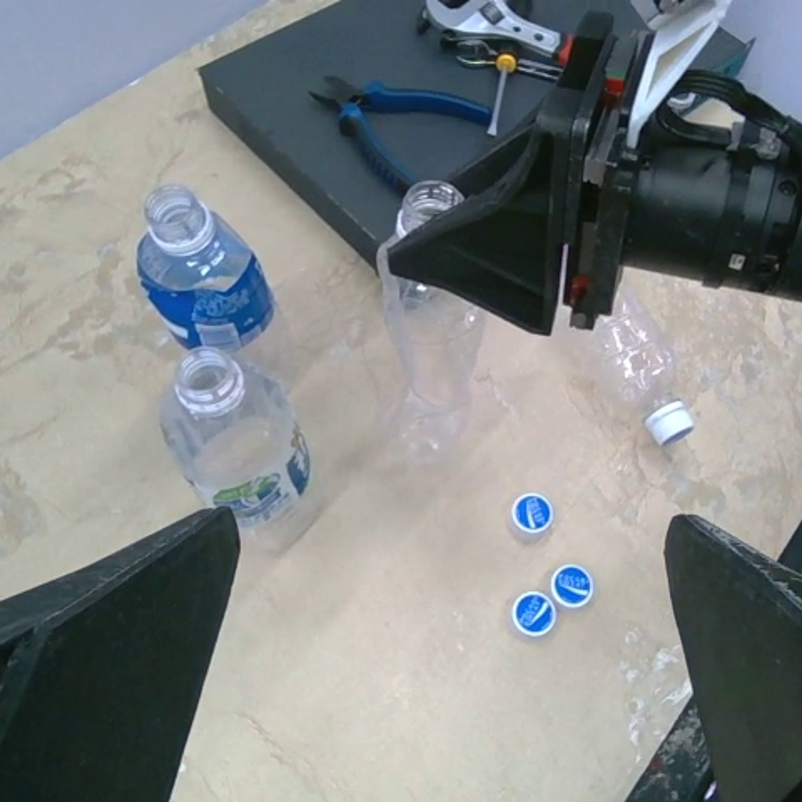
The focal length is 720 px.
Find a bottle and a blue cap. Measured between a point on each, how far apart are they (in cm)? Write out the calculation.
Bottle: pixel (233, 433), depth ≈ 35.3 cm
Blue cap: pixel (532, 610), depth ≈ 48.2 cm
Difference across the image ≈ 19.8 cm
Depth difference = 48.2 - 35.3 = 12.9 cm
Total distance = √(difference across the image² + depth difference²) = √(19.8² + 12.9²) = 23.6 cm
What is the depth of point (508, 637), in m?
0.48
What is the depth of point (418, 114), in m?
0.63
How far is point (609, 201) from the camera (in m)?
0.24
